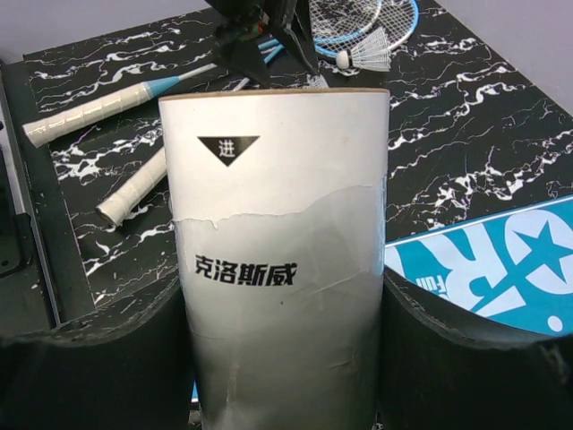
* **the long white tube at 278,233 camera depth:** 77 mm
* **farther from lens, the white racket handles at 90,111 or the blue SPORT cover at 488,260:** the white racket handles
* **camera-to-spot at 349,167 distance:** 79 mm
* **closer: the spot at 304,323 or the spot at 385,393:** the spot at 304,323
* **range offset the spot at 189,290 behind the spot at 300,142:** 22 mm
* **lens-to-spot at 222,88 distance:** 516 mm
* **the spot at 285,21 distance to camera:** 336 mm
